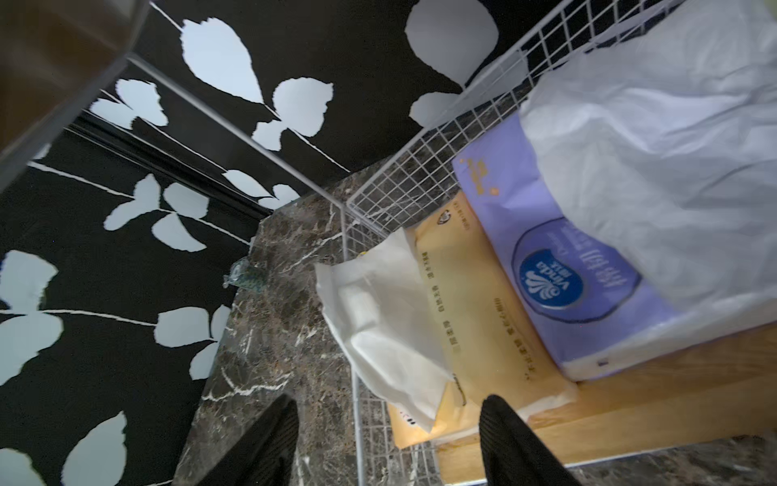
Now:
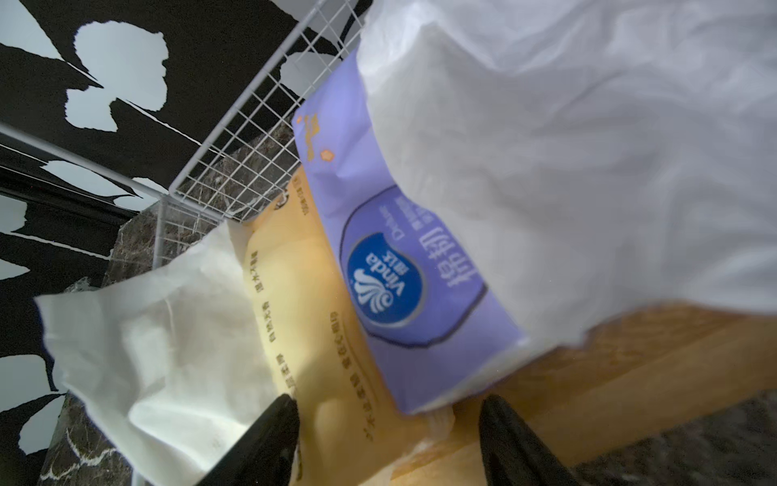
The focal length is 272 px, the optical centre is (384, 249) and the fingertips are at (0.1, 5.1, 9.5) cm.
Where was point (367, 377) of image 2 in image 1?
[527, 342]
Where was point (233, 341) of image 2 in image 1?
[413, 307]
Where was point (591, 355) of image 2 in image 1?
[710, 362]
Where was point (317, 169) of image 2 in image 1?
[486, 200]
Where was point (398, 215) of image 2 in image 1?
[563, 239]
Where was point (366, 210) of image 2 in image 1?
[535, 233]
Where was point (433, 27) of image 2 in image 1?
[600, 120]
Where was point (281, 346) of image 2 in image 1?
[448, 315]
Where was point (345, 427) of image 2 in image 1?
[509, 371]
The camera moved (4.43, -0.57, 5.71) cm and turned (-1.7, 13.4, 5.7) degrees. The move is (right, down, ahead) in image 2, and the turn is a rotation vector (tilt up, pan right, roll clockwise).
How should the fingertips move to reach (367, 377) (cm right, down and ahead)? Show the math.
Same point in image 1: (527, 342)
Lens distortion: small
With the camera's turn undone = (527, 342) rotated by (1.7, -13.4, -5.7) degrees = (460, 315)
Disparity in x = 460 − 367 = 93 px
Pixels from centre = 460 − 384 = 76 px
Depth = (focal length × move right − pixels from centre × move ahead) ÷ disparity = (272 × 4.43 − 76 × 5.71) ÷ 93 = (1204.96 − 433.96) ÷ 93 = 771 ÷ 93 = 8.3 cm
Right of the camera ≈ -0.5 cm
Down from the camera ≈ 3.6 cm
Offset = (right, down, depth) − fingertips = (-0.5, 3.6, 8.3) − (0.1, 5.1, 9.5) = (-0.6, -1.5, -1.2) cm
Between the fingers? no
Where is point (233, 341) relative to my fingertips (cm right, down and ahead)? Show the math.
Same point in image 1: (413, 307)
Lens distortion: small
With the camera's turn undone = (413, 307) rotated by (1.7, -13.4, -5.7) degrees = (354, 299)
Disparity in x = 354 − 233 = 121 px
Pixels from centre = 354 − 384 = -30 px
Depth = (focal length × move right − pixels from centre × move ahead) ÷ disparity = (272 × 4.43 − (-30) × 5.71) ÷ 121 = (1204.96 − (-171.3)) ÷ 121 = 1376.26 ÷ 121 = 11.4 cm
Right of the camera ≈ -6.4 cm
Down from the camera ≈ 3.6 cm
Offset = (right, down, depth) − fingertips = (-6.4, 3.6, 11.4) − (0.1, 5.1, 9.5) = (-6.5, -1.5, 1.9) cm
Between the fingers? no
